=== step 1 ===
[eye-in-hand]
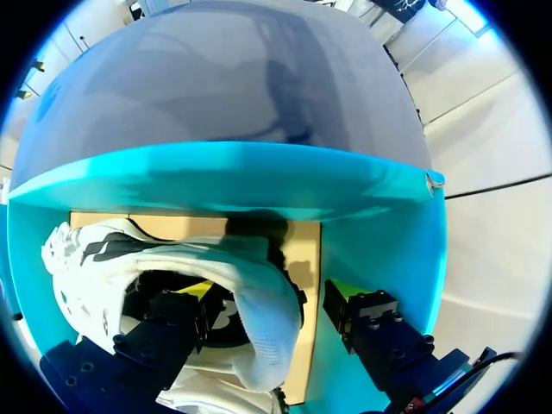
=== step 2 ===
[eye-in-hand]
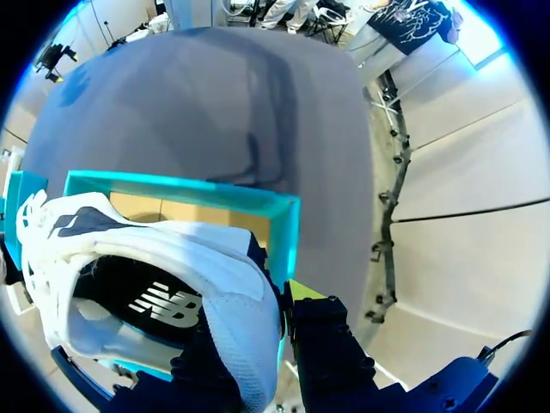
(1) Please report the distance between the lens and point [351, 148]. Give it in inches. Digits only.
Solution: 15.3
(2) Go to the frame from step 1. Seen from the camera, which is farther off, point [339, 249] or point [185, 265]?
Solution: point [339, 249]
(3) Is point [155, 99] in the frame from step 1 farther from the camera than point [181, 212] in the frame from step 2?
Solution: No
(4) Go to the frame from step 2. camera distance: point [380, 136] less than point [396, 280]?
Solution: No
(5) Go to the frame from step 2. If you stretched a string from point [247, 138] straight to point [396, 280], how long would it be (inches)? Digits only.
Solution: 56.3
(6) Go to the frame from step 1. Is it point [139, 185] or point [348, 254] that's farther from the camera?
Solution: point [348, 254]
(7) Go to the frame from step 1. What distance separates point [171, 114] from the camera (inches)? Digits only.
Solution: 7.1
